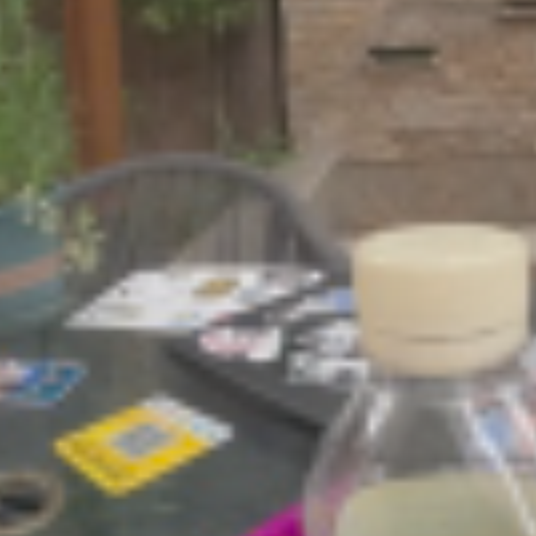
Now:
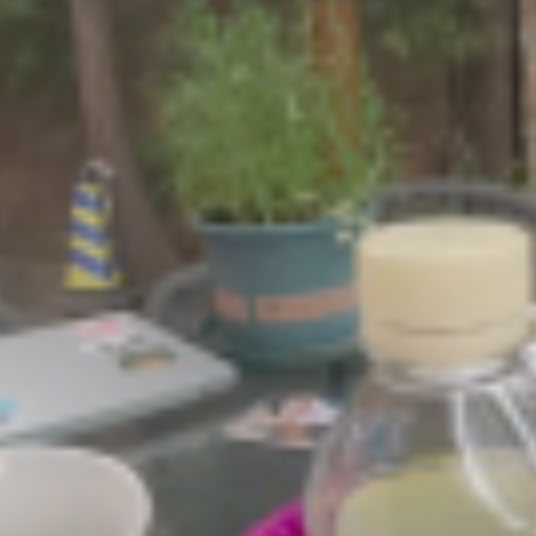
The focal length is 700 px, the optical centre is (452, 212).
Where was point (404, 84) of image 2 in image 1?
[167, 56]
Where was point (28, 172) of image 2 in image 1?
out of view
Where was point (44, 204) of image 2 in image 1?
out of view
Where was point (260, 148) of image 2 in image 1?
out of view
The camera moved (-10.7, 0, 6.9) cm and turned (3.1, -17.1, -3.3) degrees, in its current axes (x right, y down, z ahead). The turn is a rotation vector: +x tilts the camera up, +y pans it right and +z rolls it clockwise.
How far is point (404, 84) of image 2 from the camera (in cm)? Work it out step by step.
Same point in image 1: (167, 56)
Lens distortion: too large to triangulate
Estimated depth ≈ 308.9 cm
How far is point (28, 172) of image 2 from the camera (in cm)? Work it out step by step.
Same point in image 1: out of view, so can't triangulate
Estimated depth ≈ 320.0 cm
